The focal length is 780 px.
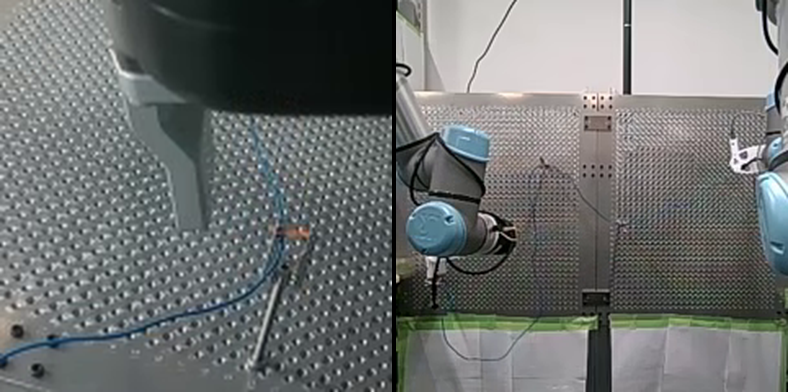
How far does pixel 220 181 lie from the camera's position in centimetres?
83.8

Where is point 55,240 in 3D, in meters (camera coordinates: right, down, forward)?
(-0.129, 0.042, 0.750)

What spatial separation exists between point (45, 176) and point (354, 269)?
323mm

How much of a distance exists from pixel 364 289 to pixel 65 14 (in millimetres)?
543

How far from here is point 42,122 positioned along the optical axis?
34.30 inches

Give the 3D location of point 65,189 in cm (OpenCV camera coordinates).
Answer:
(-12.8, -0.7, 80.1)

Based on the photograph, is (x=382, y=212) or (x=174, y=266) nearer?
(x=174, y=266)

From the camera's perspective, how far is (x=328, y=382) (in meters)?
0.668

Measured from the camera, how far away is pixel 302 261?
0.766 meters

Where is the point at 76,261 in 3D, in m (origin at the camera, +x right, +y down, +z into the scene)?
(-0.108, 0.060, 0.734)

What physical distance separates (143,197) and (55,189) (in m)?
0.086

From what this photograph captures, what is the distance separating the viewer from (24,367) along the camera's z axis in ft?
2.127

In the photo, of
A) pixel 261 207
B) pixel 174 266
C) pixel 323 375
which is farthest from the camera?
pixel 261 207

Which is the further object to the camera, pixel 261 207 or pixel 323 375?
pixel 261 207

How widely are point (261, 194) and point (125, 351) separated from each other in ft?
0.797

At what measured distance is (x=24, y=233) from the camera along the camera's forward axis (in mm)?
753

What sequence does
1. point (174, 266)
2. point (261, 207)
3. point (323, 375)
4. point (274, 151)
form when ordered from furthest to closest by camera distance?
1. point (274, 151)
2. point (261, 207)
3. point (174, 266)
4. point (323, 375)

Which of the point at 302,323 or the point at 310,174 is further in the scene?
the point at 310,174

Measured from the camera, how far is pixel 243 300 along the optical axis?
0.724m

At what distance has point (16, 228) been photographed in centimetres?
75.5

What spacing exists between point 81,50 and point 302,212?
14.06 inches

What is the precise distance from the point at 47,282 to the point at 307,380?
0.244 metres

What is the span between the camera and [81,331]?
67.9 cm
